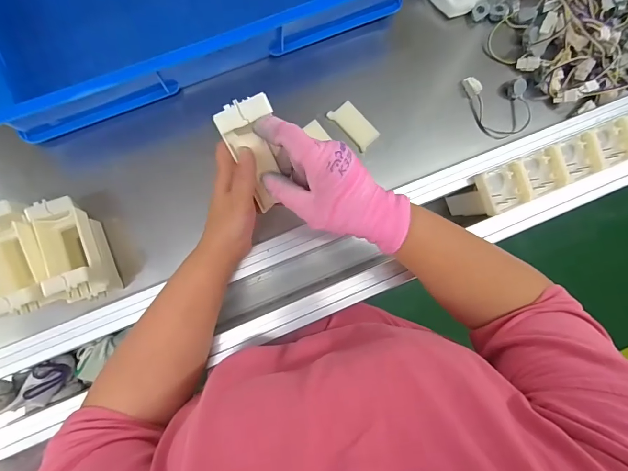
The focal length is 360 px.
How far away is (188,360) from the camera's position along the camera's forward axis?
1.082ft

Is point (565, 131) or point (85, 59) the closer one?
point (565, 131)

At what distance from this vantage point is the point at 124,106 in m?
0.526

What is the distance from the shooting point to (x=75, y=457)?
260 mm

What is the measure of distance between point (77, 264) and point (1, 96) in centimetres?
24.2

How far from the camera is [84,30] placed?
0.536m

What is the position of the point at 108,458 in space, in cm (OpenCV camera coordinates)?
(-14.3, 15.5, 25.3)

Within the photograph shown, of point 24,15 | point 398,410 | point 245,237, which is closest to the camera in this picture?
point 398,410

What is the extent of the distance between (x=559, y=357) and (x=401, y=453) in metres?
0.134

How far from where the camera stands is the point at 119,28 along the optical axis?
55.3cm

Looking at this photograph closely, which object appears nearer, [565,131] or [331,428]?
[331,428]

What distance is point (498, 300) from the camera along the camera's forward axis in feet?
1.105

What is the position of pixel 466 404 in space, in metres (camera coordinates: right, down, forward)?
(0.094, 0.104, 0.223)

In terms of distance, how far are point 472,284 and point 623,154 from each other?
0.930 feet

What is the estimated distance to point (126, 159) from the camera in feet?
1.955

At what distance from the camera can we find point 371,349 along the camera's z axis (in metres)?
0.293

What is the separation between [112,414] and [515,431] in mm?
291

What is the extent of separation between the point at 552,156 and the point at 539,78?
0.242m

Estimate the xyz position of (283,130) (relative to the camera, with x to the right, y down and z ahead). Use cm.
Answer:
(-2.4, -8.4, 29.3)

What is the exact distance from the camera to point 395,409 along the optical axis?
0.773ft

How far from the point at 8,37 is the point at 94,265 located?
36.6cm

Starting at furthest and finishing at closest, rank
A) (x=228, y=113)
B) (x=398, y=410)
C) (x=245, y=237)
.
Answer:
(x=245, y=237) → (x=228, y=113) → (x=398, y=410)

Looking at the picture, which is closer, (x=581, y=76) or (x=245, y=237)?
(x=245, y=237)
